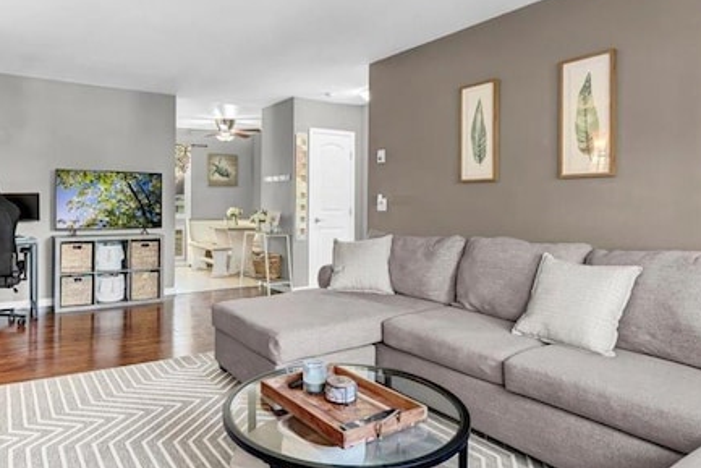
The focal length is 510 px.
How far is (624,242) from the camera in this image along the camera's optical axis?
9.76 feet

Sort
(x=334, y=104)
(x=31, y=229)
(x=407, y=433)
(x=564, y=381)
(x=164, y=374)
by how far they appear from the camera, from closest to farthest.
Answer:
(x=407, y=433) → (x=564, y=381) → (x=164, y=374) → (x=31, y=229) → (x=334, y=104)

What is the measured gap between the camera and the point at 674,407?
188 centimetres

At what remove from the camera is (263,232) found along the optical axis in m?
6.36

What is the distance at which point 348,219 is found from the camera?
681 centimetres

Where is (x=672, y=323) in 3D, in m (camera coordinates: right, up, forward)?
(1.33, -0.36, 2.30)

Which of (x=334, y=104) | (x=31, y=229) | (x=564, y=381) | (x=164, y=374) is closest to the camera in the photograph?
(x=564, y=381)

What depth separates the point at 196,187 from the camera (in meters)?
9.23

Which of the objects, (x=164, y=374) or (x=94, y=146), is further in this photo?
(x=94, y=146)

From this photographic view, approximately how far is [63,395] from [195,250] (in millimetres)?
6074

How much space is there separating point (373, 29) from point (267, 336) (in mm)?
2357

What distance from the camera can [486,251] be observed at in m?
3.22

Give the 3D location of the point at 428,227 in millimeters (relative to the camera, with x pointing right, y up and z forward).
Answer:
(608, 63, 4188)

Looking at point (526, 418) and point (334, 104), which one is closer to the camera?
point (526, 418)

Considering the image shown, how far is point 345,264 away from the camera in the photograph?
12.3 feet

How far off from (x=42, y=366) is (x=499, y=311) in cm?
300

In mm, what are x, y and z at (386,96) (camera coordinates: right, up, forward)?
(306, 1226, 4516)

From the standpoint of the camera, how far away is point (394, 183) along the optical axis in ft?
14.7

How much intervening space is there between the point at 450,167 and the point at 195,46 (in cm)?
228

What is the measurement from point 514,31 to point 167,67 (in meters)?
3.09

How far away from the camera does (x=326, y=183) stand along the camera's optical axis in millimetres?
6458

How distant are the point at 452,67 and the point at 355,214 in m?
3.25

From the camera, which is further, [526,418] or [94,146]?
[94,146]
